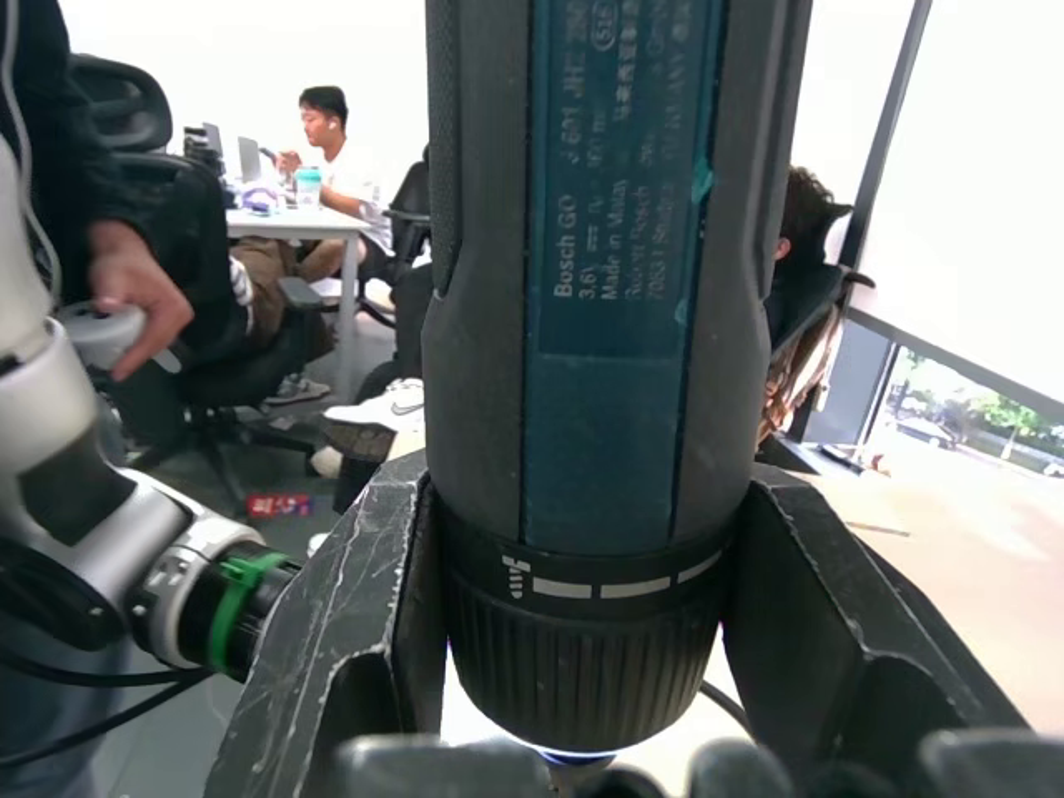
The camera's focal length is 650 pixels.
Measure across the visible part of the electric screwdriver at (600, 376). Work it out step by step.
Actual span ≈ 3.6 cm
Endpoints: (424, 374), (763, 378)
Span in pixels = sqrt((763 - 424)^2 + (378 - 374)^2) = 339 px
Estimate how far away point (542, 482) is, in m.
0.066
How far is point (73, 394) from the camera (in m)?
0.266
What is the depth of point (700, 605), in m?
0.075
